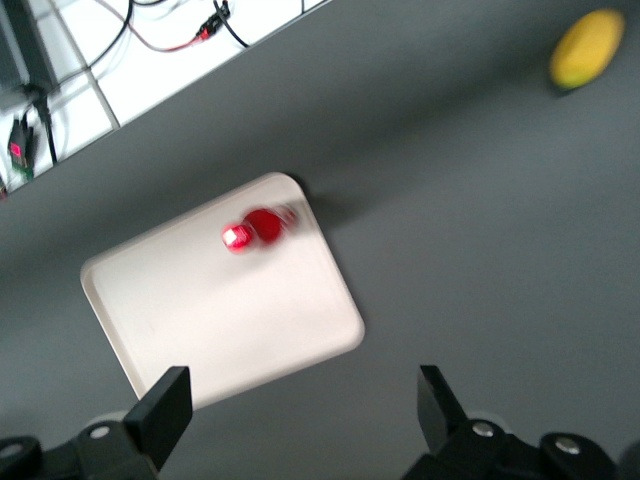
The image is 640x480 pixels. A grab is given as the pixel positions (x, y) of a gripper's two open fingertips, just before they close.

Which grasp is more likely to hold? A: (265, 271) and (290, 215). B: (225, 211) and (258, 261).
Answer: B

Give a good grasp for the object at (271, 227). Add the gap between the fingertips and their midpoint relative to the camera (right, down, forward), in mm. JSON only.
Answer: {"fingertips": [[243, 211], [245, 258]], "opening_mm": 55, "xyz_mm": [-93, -6, 447]}

